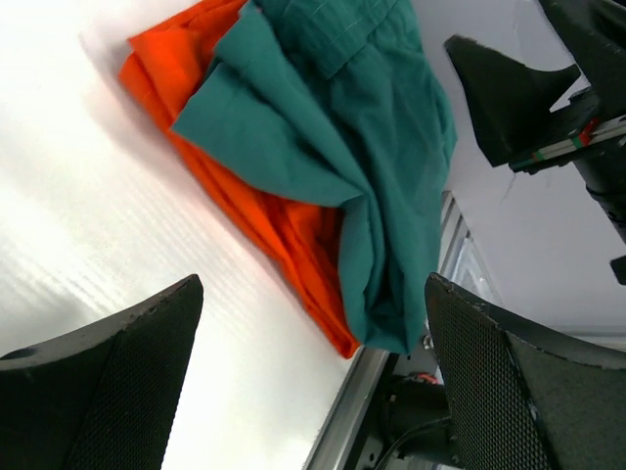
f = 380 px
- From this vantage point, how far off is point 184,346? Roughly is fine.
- 13 centimeters
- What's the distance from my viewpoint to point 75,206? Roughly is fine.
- 19 centimeters
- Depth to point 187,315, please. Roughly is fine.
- 13 centimeters
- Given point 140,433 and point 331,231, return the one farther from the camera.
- Point 331,231
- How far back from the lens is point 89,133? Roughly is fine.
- 20 centimeters
